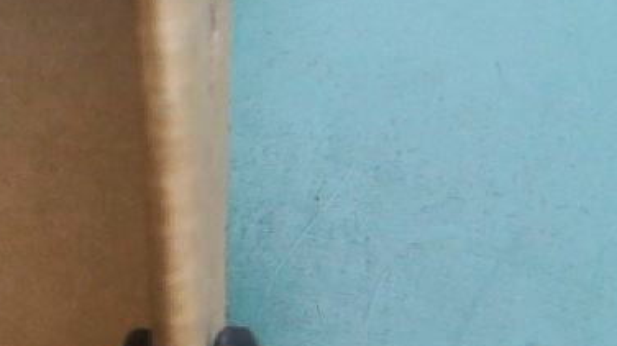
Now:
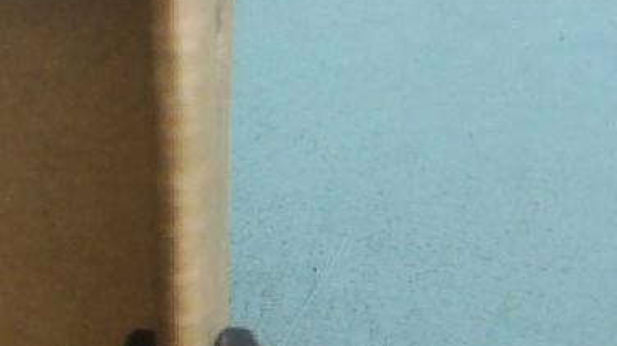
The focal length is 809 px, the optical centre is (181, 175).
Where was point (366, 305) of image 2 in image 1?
[367, 237]
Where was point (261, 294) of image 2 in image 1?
[260, 221]
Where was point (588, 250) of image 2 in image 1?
[612, 188]
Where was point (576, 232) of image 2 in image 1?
[602, 169]
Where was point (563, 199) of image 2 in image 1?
[592, 133]
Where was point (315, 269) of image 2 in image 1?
[317, 198]
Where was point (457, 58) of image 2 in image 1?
out of view
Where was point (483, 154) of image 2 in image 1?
[508, 84]
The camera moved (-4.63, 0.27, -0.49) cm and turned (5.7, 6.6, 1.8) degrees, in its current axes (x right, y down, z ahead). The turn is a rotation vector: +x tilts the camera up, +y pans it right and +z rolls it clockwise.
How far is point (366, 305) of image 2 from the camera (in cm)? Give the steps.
Match in image 1: (367, 237)
Lens distortion: small
Without the rotation = (367, 237) rotated by (-5.7, -6.6, -1.8) degrees = (276, 312)
Disparity in x = 276 - 366 = -90 px
Pixels from centre = 276 - 181 = 95 px
Depth = (focal length · move right - pixels from centre · move ahead) / disparity = (809 · (-4.63) - 95 · (-0.49)) / (-90) = (-3745.67 - (-46.55)) / (-90) = -3699.12 / (-90) = 41.1 cm
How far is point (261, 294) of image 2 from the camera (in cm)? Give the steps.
Match in image 1: (260, 221)
Lens distortion: small
Without the rotation = (260, 221) rotated by (-5.7, -6.6, -1.8) degrees = (170, 301)
Disparity in x = 170 - 261 = -91 px
Pixels from centre = 170 - 181 = -11 px
Depth = (focal length · move right - pixels from centre · move ahead) / disparity = (809 · (-4.63) - (-11) · (-0.49)) / (-91) = (-3745.67 - 5.39) / (-91) = -3751.06 / (-91) = 41.2 cm
